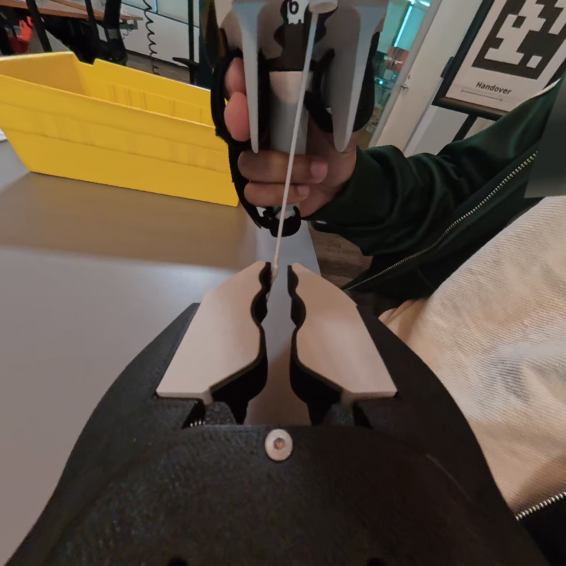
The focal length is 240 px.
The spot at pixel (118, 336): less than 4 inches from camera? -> No
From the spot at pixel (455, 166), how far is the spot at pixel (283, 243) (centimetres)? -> About 23.4 centimetres
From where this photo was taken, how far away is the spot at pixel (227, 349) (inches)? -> About 3.0 inches
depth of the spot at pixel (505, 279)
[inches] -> About 8.3 inches
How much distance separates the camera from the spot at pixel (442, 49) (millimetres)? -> About 2531 millimetres
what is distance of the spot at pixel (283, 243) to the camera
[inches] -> About 12.6 inches
